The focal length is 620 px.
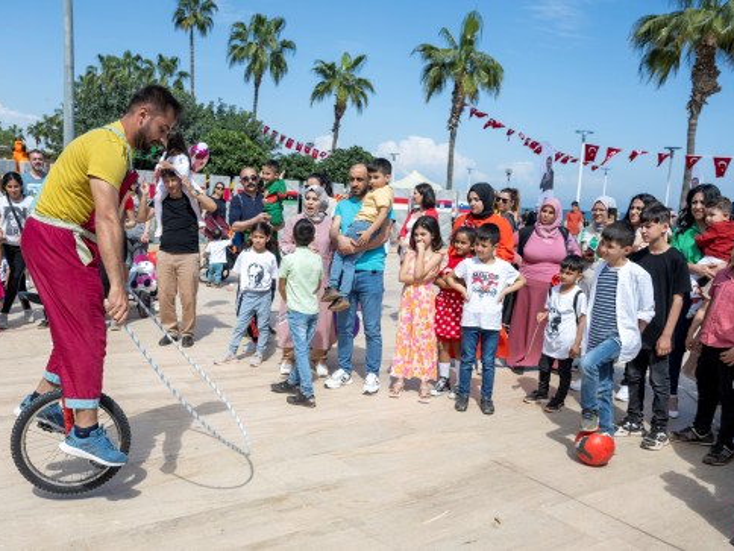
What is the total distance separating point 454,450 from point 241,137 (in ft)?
98.4

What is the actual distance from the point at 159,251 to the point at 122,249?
3.86 m

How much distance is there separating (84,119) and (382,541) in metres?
38.1

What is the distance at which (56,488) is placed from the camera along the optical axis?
11.0 ft

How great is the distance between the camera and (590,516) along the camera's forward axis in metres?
3.57

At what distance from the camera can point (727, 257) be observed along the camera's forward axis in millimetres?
5167

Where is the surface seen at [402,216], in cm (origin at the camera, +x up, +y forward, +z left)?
(203, 2124, -122)

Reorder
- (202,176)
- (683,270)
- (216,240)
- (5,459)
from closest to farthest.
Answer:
1. (5,459)
2. (683,270)
3. (216,240)
4. (202,176)

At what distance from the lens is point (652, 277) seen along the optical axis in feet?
15.8

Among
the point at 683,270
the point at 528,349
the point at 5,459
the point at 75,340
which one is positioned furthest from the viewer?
the point at 528,349

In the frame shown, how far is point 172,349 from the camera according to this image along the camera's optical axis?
674cm

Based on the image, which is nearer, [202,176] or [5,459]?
[5,459]

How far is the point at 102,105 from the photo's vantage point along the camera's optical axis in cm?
3568

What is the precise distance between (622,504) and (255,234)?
4.15 m

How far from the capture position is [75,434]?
3.25 metres

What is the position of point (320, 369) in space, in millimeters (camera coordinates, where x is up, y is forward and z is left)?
(-930, 6114, 459)

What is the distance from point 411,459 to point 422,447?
0.86 ft

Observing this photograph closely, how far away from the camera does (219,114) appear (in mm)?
41500

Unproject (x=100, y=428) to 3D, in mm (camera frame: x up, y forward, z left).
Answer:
(-828, 3333, 1439)

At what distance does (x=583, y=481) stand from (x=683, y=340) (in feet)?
6.53

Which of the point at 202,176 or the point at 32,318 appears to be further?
the point at 202,176

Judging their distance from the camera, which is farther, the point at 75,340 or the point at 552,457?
the point at 552,457

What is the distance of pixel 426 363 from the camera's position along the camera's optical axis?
226 inches
